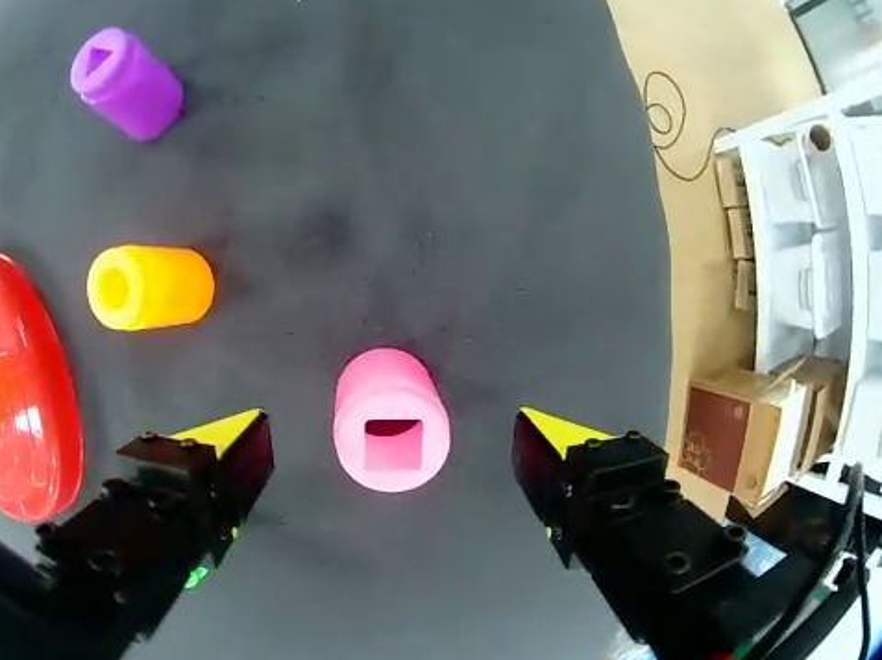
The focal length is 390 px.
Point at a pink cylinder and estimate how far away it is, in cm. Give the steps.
Pixel: (385, 398)
Endpoints: (333, 420), (448, 420)
Apparent span = 448 - 333 = 115 px
Actual span ≈ 3.2 cm
Depth = focal length · actual span / apparent span = 390 · 3.2 / 115 = 10.9 cm
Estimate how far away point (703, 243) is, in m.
0.99
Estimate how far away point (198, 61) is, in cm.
15.3
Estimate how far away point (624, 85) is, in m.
0.17
